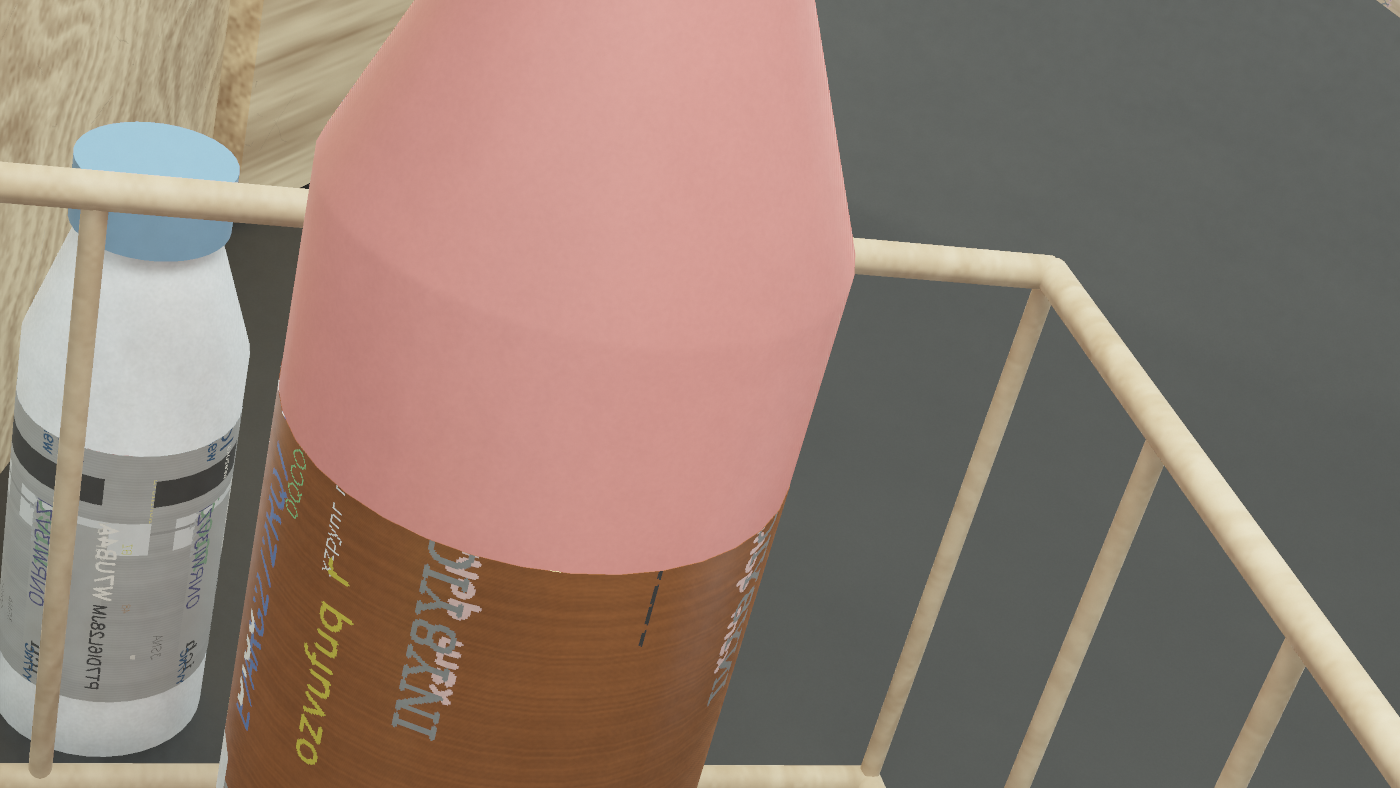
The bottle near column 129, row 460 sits 16.1 inches from the camera.
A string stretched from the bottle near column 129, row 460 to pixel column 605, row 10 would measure 7.3 inches.
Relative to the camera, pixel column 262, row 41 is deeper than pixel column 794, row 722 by 4.1 inches.
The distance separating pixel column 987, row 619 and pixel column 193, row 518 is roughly 8.9 inches.
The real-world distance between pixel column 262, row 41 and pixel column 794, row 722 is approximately 10.0 inches.
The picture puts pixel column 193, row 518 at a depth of 16.8 inches.
